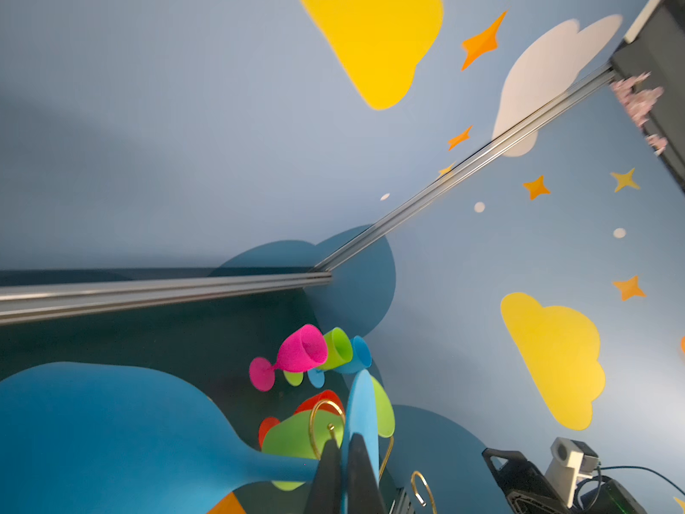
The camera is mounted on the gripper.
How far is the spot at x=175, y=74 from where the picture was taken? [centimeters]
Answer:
25.1 cm
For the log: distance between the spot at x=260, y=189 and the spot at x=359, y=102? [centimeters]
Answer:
18.2 cm
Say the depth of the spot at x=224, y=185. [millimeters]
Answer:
397 mm
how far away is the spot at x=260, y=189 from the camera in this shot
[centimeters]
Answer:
44.8 cm
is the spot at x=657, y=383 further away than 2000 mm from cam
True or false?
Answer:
False
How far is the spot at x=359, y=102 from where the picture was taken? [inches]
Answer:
15.2 in
